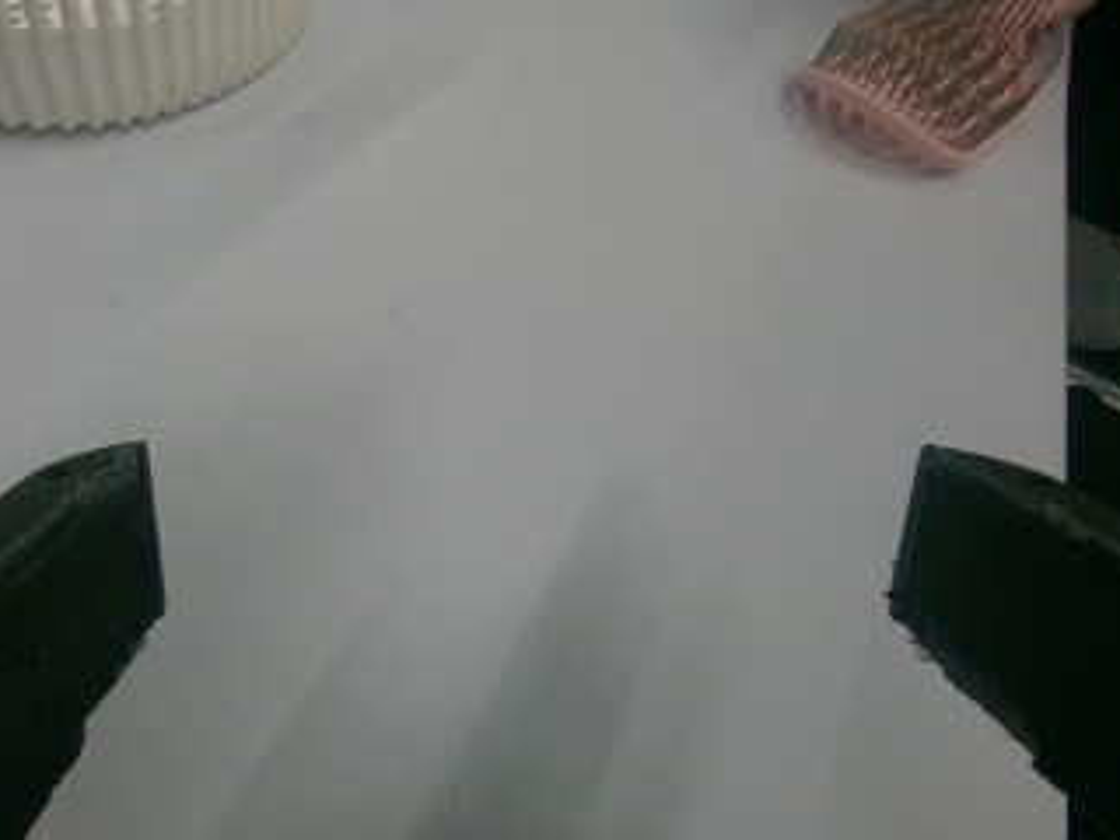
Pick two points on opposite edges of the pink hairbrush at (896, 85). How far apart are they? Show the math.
Real span ≈ 8.3 cm
Edges: (803, 85), (1037, 85)
Span in the image = 1037 - 803 = 234 px
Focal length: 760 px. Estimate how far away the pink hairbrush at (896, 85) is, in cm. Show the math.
Distance from the camera = focal length · real span / span in the image = 760 · 8.3 / 234 = 27.0 cm
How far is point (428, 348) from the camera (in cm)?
19.0
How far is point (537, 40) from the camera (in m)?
0.29
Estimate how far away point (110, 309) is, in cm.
18.0
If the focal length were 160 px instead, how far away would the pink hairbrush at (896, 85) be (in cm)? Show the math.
Distance from the camera = focal length · real span / span in the image = 160 · 8.3 / 234 = 5.7 cm
